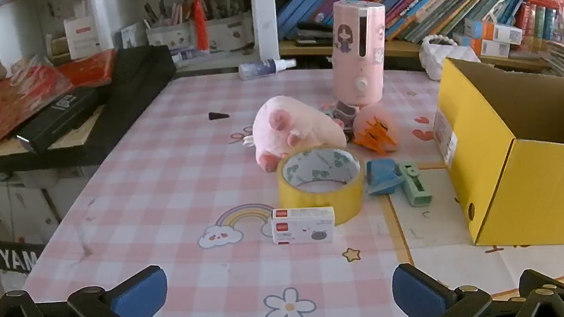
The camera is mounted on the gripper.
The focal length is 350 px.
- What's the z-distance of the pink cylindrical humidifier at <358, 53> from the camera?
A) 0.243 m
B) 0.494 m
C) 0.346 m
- B) 0.494 m
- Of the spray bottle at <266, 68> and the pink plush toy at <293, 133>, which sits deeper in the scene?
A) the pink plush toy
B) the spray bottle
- B) the spray bottle
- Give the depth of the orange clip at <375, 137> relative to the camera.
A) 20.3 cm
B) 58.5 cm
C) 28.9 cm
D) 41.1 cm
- D) 41.1 cm
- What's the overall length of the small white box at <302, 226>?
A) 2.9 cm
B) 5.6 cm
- B) 5.6 cm
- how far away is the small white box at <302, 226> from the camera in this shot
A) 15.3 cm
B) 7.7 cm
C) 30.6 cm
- C) 30.6 cm
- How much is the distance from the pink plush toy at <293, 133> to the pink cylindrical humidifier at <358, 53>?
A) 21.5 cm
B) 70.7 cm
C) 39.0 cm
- A) 21.5 cm
